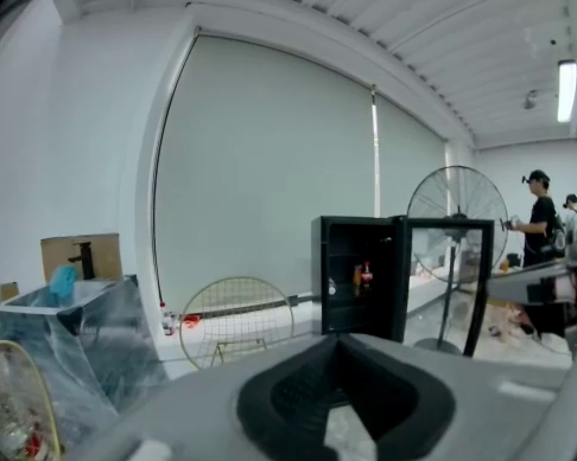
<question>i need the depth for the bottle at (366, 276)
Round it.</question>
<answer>It's 0.9 meters away.</answer>
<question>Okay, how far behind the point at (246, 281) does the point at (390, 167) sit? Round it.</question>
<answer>I'd say 0.4 meters.</answer>
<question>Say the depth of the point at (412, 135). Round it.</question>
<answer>The depth is 1.8 meters.</answer>
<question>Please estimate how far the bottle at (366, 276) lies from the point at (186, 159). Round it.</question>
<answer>The distance is about 1.3 meters.</answer>
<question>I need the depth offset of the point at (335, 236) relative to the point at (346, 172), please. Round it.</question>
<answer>That's about -0.5 meters.</answer>
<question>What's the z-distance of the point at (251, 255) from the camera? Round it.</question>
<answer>1.3 meters.</answer>
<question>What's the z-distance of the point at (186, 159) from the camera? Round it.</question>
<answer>About 1.1 meters from the camera.</answer>
